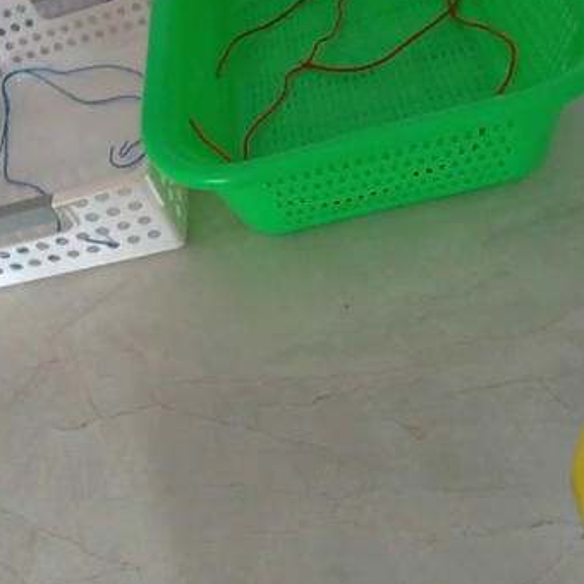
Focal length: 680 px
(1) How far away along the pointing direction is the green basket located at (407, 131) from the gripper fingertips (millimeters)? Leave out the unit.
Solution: 248
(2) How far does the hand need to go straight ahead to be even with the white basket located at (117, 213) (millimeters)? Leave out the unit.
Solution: 303
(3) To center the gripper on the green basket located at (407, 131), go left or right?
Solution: right
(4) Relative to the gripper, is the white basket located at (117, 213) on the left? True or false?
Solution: true
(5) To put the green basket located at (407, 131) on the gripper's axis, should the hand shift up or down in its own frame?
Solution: down
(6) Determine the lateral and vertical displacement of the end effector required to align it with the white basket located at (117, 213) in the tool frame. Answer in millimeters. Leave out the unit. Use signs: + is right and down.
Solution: [-68, 121]
